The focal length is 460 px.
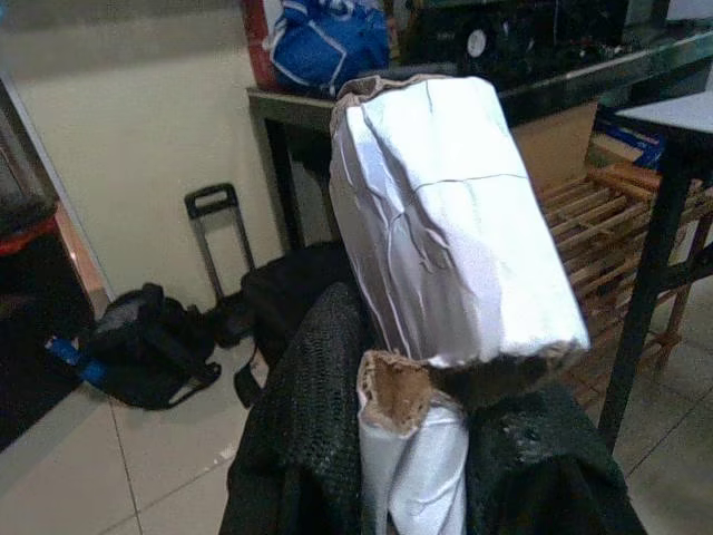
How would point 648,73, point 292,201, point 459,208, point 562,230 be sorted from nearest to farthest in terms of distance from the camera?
point 459,208 < point 562,230 < point 648,73 < point 292,201

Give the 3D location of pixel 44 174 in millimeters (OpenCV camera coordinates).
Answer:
(-854, -247, 1207)

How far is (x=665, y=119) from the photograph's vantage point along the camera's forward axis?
0.52 meters

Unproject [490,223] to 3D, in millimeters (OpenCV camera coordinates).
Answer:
(17, -6, 61)

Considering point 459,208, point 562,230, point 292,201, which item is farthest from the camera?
point 292,201

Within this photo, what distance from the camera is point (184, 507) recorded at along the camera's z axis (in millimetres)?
892

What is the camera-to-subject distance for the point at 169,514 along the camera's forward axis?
2.904 ft

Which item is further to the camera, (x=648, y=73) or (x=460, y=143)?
(x=648, y=73)

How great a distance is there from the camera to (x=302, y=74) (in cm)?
102.6

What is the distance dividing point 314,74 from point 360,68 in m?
0.10

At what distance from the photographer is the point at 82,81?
1052mm

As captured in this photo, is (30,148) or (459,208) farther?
(30,148)

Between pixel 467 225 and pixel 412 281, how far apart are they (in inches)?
0.45

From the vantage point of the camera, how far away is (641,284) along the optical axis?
0.64 metres

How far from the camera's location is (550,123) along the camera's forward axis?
3.105ft

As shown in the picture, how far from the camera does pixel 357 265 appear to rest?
0.261 ft

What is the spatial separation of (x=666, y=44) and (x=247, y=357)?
4.227ft

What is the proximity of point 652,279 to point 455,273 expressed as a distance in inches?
26.97

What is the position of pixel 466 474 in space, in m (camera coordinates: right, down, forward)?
(0.015, 0.030, 0.065)

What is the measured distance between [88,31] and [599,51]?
1135 mm

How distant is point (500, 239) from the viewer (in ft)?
0.20

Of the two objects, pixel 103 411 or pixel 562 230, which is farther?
pixel 103 411

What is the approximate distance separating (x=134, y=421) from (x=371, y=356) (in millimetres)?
1223
